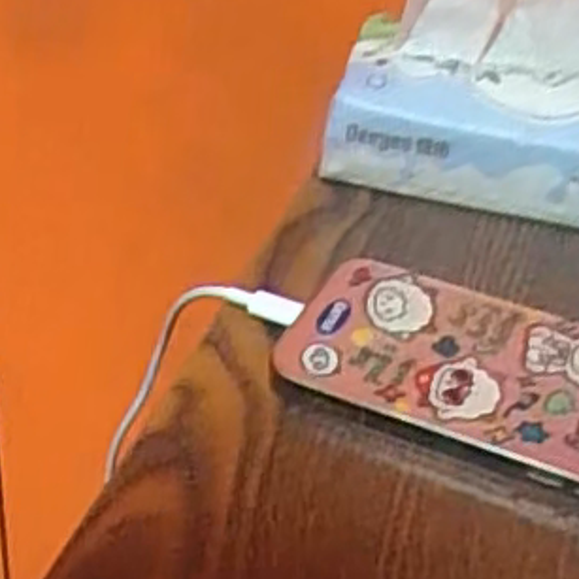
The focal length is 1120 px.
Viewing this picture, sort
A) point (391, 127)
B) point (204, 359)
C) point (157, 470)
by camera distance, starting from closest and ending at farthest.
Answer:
point (157, 470)
point (204, 359)
point (391, 127)

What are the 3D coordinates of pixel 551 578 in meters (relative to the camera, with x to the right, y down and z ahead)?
(0.067, 0.074, 0.286)

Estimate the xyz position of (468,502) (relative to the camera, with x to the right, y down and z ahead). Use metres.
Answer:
(0.049, 0.058, 0.304)

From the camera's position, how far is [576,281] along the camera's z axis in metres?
0.392

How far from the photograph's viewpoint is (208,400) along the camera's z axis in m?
0.325

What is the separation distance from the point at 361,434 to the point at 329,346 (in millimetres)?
31

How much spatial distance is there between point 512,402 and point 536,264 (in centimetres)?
8.9

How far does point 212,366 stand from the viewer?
33.7cm

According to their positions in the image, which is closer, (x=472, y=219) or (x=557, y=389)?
(x=557, y=389)

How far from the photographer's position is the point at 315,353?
0.328m

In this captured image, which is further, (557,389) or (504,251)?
(504,251)

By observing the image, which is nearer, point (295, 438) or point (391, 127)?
point (295, 438)

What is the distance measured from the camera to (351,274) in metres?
0.363

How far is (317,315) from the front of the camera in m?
0.344

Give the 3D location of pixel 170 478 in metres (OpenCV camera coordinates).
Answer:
(-0.032, 0.051, 0.301)

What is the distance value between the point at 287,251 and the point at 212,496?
0.114 m

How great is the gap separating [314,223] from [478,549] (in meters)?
0.148

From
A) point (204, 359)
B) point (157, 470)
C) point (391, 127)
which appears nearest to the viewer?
point (157, 470)

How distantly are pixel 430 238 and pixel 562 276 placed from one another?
0.156 feet

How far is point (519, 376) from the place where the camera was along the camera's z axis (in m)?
0.333

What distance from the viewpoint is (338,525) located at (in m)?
0.295

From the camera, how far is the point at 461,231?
0.409m

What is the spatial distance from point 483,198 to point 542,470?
0.134m
